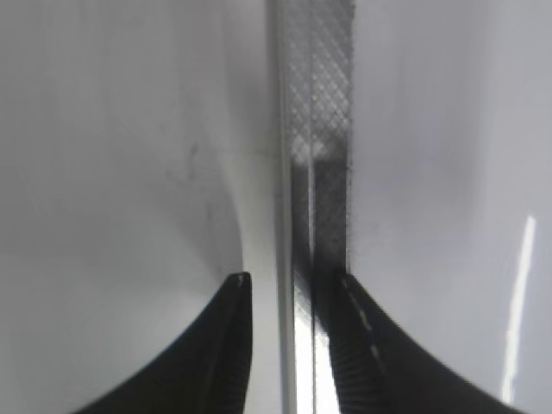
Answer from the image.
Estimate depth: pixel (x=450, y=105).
Approx. 111 mm
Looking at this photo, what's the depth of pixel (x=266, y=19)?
Approx. 101 mm
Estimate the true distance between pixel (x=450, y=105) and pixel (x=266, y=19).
Approx. 52 mm
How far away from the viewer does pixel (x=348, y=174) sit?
Approx. 113 mm
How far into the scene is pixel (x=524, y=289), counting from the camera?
Approx. 131 mm
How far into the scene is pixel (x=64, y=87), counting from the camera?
Approx. 101 mm
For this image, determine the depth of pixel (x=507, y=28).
Approx. 106 mm
